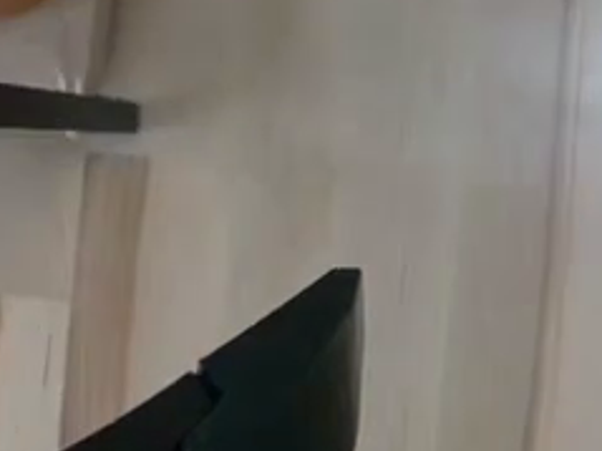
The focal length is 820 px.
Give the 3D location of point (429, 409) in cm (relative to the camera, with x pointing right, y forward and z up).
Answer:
(4.6, 29.0, -6.5)

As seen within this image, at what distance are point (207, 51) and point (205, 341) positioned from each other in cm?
10.2

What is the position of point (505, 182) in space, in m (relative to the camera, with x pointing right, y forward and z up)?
(0.072, 0.281, 0.015)

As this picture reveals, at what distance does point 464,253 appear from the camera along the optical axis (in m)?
0.285

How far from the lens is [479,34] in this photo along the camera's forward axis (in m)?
0.279

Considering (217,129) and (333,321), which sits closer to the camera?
(333,321)

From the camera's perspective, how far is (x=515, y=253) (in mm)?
282

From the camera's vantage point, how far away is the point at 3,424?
311 mm

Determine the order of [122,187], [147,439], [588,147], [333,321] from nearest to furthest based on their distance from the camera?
1. [147,439]
2. [333,321]
3. [588,147]
4. [122,187]

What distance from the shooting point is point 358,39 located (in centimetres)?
28.5

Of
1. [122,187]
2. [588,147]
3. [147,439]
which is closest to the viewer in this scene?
[147,439]

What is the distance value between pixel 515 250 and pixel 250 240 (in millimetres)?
93

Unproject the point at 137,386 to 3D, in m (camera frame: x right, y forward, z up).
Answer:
(-0.056, 0.304, -0.056)

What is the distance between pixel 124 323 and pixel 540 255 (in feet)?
0.487

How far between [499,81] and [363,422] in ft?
0.424

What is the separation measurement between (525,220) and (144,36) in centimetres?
14.9

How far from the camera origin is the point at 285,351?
82 millimetres

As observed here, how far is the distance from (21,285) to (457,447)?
0.164 m

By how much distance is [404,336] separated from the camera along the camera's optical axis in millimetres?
290

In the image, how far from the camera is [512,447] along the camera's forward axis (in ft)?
0.941

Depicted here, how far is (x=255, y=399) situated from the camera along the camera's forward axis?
7.2cm

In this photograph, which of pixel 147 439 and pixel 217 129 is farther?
pixel 217 129

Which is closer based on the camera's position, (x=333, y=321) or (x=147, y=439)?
(x=147, y=439)
